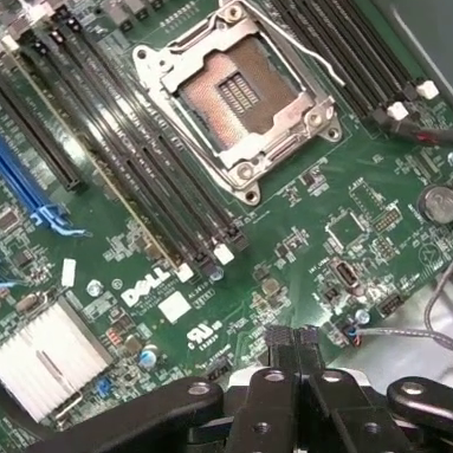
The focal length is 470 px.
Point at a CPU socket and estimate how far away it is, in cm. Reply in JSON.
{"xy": [233, 83], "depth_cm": 24.7}
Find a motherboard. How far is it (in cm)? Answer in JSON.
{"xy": [147, 174], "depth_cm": 23.9}
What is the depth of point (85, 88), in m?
0.240
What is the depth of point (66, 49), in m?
0.237
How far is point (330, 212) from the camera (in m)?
0.251
